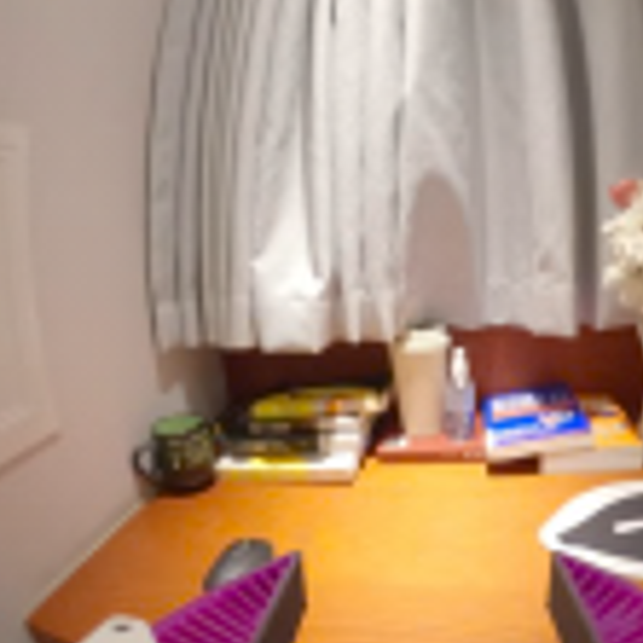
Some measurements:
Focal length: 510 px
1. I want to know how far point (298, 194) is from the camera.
Roughly 676 mm
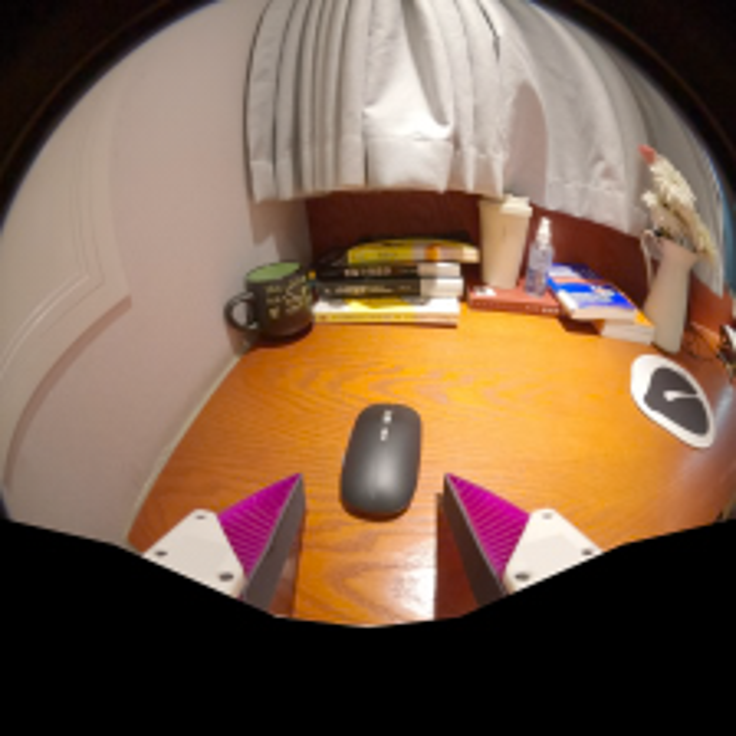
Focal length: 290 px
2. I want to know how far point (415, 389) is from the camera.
Roughly 302 mm
